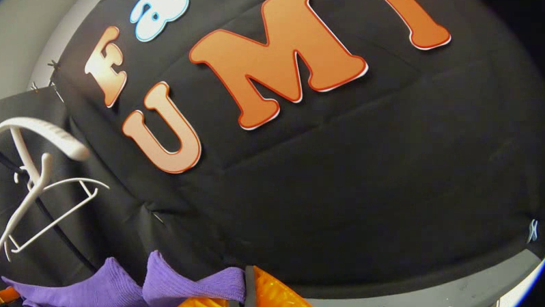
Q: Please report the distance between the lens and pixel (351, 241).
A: 65.3 cm
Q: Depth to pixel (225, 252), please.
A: 88.5 cm
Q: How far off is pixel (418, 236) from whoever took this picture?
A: 57.6 cm
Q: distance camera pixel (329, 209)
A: 61.7 cm
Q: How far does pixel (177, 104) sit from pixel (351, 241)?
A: 73.9 cm
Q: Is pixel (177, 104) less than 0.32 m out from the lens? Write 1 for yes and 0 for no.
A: 0
